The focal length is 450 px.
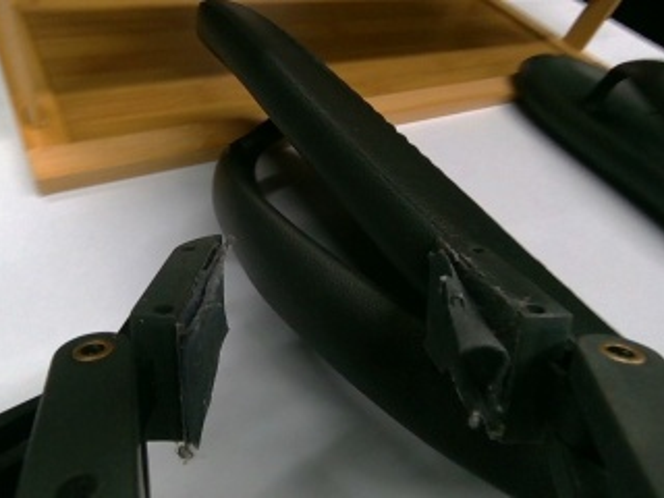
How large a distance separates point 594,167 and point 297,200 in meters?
0.218

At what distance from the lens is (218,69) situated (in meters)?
0.274

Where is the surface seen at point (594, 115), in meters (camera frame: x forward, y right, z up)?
(0.314, 0.173, 0.089)

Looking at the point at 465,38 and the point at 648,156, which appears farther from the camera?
the point at 465,38

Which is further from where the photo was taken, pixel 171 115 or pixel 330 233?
pixel 171 115

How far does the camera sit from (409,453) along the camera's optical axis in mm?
159

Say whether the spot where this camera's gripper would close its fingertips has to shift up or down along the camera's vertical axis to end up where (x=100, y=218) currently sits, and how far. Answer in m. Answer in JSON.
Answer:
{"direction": "up", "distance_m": 0.021}

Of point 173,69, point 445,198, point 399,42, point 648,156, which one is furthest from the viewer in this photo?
point 399,42

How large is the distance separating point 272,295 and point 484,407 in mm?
75

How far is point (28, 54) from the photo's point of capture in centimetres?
23.2

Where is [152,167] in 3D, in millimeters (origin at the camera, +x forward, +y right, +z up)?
(208, -86, 39)

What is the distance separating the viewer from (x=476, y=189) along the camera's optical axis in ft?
0.887

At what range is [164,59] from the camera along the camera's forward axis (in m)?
0.267

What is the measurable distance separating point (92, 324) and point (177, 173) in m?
0.088

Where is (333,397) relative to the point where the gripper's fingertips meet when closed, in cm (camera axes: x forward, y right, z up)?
(5.1, 0.1, -4.7)

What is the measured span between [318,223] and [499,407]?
146 millimetres

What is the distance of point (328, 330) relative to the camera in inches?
4.57

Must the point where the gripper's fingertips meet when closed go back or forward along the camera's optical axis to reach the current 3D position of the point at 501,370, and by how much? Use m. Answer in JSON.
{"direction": "back", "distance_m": 0.037}

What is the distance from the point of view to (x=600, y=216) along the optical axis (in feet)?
0.938

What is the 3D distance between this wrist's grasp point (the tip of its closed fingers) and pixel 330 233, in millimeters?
98

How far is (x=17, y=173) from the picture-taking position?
188mm

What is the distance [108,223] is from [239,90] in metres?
0.122

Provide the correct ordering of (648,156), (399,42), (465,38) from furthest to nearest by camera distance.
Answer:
(465,38) > (399,42) > (648,156)

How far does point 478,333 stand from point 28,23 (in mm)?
310

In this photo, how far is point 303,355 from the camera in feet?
0.564

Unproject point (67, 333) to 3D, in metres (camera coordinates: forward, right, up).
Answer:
(0.151, -0.094, -0.030)

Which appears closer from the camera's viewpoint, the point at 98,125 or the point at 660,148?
the point at 98,125
